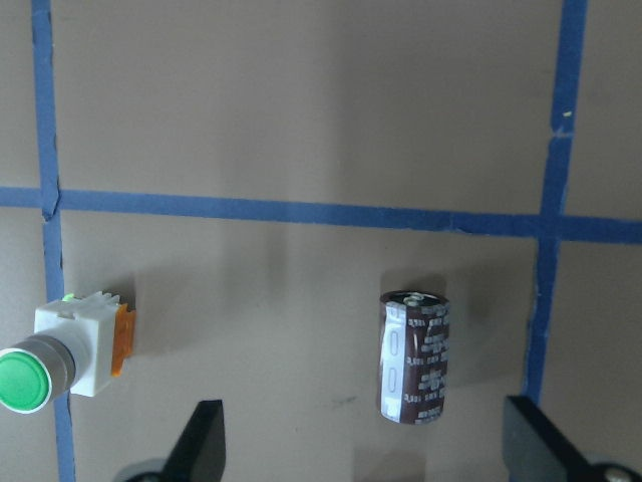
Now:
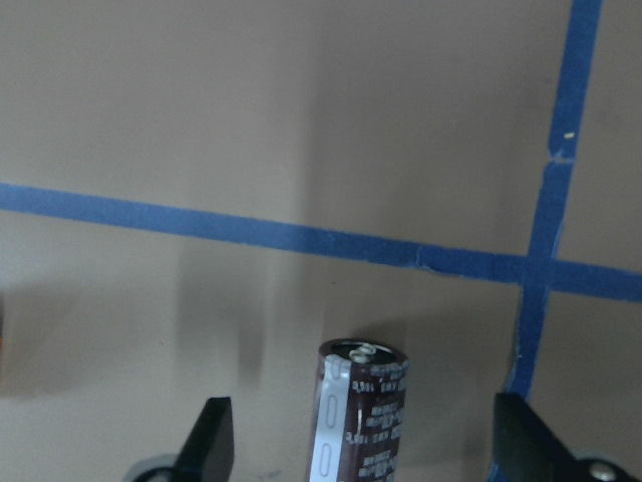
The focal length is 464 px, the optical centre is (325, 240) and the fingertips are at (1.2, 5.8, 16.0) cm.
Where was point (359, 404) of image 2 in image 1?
[415, 336]
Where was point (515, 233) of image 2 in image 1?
[528, 197]
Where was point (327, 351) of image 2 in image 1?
[386, 300]
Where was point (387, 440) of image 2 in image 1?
[438, 362]
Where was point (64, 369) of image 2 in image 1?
[185, 330]
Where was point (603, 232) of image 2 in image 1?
[601, 190]
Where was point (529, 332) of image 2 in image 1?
[545, 275]
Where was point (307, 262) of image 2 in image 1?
[364, 233]
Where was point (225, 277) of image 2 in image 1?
[301, 250]
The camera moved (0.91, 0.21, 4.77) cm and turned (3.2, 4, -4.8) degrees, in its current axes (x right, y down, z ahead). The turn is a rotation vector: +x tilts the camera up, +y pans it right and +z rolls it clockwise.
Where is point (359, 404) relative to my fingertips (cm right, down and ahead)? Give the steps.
In image 1: (415, 336)
Lens distortion: small
Corrected for the turn = (415, 336) rotated by (-3.2, -4, 4.8) degrees = (373, 368)
Shift in y = 368 - 404 = -36 px
Pixels from centre = 368 - 240 = 128 px
Depth = (focal length * move down - pixels from centre * move ahead) / shift = (464 * 0.21 - 128 * 4.77) / (-36) = (97.44 - 610.56) / (-36) = -513.12 / (-36) = 14.3 cm
Right of the camera = (x - centre x) * depth / focal length = (359 - 325) * 14.3 / 464 = 1.0 cm
Down from the camera = (y - centre y) * depth / focal length = (404 - 240) * 14.3 / 464 = 5.1 cm
From the fingertips = (right, down, depth) - fingertips = (1.0, 5.1, 14.3) - (1.2, 5.8, 16.0) = (-0.2, -0.7, -1.7) cm
Between the fingers? yes
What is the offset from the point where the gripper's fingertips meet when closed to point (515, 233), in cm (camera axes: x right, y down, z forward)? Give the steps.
In image 1: (528, 197)
Lens distortion: small
Corrected for the turn = (528, 197) rotated by (-3.2, -4, 4.8) degrees = (492, 239)
Shift in x = 492 - 515 = -23 px
Pixels from centre = 492 - 325 = 167 px
Depth = (focal length * move right - pixels from centre * move ahead) / shift = (464 * 0.91 - 167 * 4.77) / (-23) = (422.24 - 796.59) / (-23) = -374.35 / (-23) = 16.3 cm
Right of the camera = (x - centre x) * depth / focal length = (515 - 325) * 16.3 / 464 = 6.7 cm
Down from the camera = (y - centre y) * depth / focal length = (233 - 240) * 16.3 / 464 = -0.2 cm
From the fingertips = (right, down, depth) - fingertips = (6.7, -0.2, 16.3) - (1.2, 5.8, 16.0) = (5.5, -6.0, 0.3) cm
Between the fingers? no
